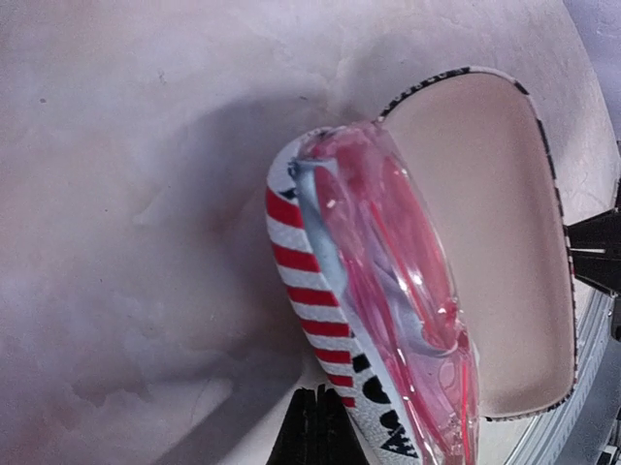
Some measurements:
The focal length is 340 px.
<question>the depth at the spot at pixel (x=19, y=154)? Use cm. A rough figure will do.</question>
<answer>About 7 cm.</answer>
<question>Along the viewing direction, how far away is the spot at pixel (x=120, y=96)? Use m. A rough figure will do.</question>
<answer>About 0.08 m.</answer>
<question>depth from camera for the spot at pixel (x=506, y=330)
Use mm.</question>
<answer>About 110 mm.</answer>
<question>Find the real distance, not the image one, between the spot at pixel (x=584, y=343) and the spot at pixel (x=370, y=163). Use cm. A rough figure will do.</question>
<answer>About 34 cm.</answer>
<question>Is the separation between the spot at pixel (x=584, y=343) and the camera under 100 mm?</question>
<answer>No.</answer>
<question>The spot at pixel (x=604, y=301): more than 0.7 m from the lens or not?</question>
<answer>No.</answer>
